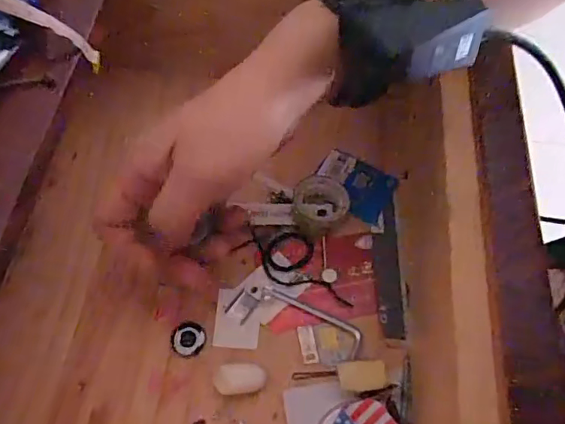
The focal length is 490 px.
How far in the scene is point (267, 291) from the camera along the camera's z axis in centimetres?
30.1

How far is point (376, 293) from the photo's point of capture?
30.3 cm

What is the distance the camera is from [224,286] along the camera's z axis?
0.303 meters

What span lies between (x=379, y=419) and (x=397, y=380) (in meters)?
0.031

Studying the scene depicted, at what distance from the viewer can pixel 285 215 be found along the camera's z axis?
325mm

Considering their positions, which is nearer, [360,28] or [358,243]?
[360,28]

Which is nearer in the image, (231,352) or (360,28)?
(360,28)

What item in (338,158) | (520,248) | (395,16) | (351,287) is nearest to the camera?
(395,16)

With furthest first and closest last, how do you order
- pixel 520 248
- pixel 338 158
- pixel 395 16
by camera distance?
pixel 338 158 > pixel 520 248 > pixel 395 16

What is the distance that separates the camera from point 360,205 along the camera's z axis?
331 mm

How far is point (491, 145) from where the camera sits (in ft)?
0.884

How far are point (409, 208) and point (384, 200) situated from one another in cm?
1.8

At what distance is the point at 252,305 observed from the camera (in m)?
0.296

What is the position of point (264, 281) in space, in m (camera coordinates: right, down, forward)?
(-0.011, 0.043, 0.304)

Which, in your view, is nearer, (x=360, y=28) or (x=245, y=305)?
(x=360, y=28)

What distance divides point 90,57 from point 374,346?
227 mm

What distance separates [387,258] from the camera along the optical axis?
31.4 cm

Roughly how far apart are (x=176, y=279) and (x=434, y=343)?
156 mm

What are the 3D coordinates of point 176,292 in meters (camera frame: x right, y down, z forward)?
(-0.065, 0.049, 0.300)

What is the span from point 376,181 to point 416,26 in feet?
0.399

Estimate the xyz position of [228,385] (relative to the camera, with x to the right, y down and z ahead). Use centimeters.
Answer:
(-2.9, 9.3, 26.6)

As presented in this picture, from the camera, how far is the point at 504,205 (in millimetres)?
274
